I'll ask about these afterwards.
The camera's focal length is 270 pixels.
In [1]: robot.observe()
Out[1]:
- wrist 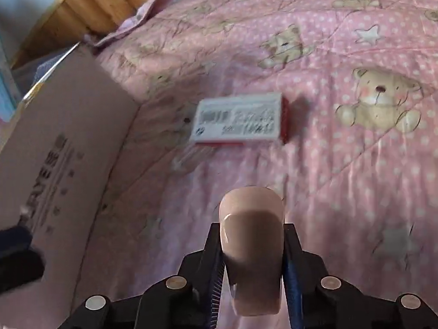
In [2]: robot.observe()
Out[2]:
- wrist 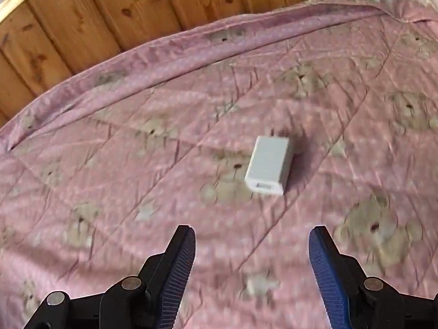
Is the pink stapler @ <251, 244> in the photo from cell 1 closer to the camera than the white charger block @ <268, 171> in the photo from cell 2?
Yes.
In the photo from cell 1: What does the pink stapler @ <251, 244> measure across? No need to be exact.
Approximately 2 cm.
